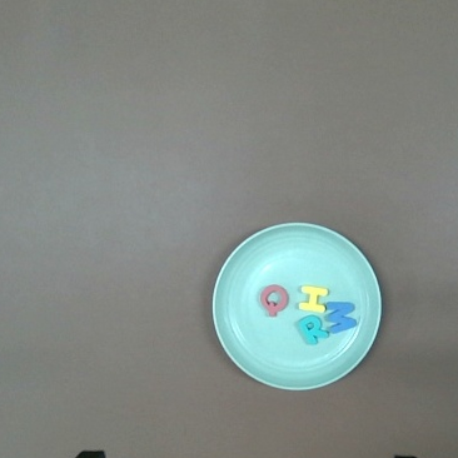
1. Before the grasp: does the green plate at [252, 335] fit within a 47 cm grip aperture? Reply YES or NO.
YES
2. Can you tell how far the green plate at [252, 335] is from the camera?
60.0 cm
